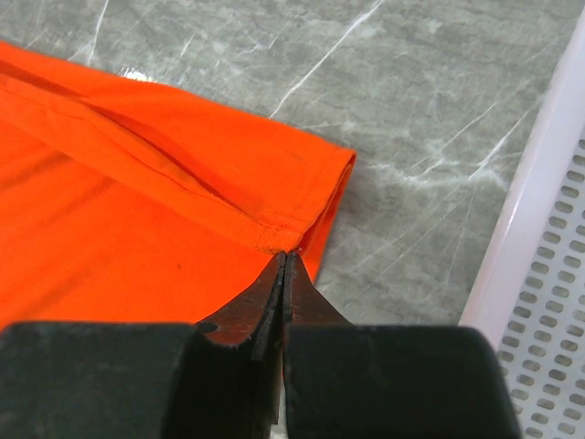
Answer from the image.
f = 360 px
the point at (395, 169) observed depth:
22.5 cm
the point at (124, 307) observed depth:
24.5 cm
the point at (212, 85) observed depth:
23.6 cm
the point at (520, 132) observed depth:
21.6 cm
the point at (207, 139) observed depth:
23.5 cm
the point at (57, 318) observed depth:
25.0 cm
